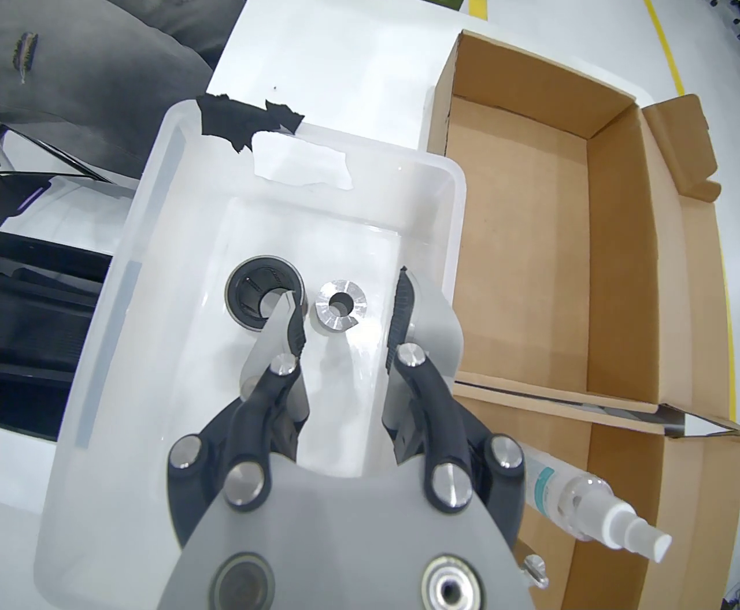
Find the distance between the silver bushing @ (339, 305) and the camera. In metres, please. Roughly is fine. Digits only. 0.22
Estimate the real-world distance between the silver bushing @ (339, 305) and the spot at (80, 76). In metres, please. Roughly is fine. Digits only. 0.45
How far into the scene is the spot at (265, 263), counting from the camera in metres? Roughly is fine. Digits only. 0.19
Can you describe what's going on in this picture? A two-fingered gripper reaches into a whitish plastic bin holding a black cylindrical part and a silver metal ring, with open cardboard boxes and a spray bottle beside it.
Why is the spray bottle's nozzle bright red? The nozzle isn't red; it's white.
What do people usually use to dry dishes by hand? A dish towel.
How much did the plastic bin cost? Can't tell from a photo.
